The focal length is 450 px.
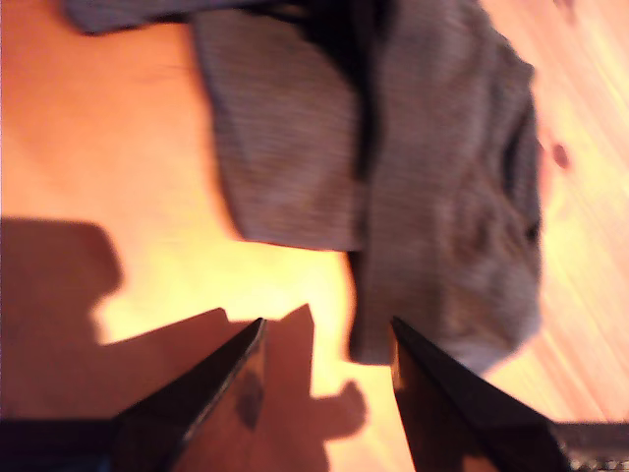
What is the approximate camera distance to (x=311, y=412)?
17.3 cm

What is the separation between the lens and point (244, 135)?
0.18 metres

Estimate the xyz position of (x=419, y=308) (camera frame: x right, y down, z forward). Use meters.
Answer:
(0.042, 0.031, 0.191)

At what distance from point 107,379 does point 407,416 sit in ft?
0.32

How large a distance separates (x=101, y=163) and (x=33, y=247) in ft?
0.12

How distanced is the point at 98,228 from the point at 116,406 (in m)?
0.06

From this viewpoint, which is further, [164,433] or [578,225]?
[578,225]

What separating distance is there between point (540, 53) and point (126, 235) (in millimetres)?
276

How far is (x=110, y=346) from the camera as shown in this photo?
0.15m

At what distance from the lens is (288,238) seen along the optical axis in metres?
0.18

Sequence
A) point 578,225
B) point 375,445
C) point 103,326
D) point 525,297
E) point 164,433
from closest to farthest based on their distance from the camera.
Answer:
point 164,433, point 103,326, point 375,445, point 525,297, point 578,225

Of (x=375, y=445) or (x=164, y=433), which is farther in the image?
(x=375, y=445)

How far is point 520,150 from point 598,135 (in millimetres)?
100

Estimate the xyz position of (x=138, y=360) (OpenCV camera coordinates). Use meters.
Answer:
(-0.062, 0.042, 0.152)

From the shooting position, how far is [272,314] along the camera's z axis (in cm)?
17.6

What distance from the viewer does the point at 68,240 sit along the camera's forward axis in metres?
0.15

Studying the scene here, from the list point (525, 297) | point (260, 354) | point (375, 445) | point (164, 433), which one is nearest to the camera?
point (164, 433)

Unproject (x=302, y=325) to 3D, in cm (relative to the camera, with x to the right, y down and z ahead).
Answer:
(-0.7, 3.6, 18.0)

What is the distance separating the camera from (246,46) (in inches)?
7.29

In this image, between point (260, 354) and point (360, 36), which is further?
point (360, 36)

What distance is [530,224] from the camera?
0.24 metres

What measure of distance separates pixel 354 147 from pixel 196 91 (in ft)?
0.23

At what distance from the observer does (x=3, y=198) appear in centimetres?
14.6
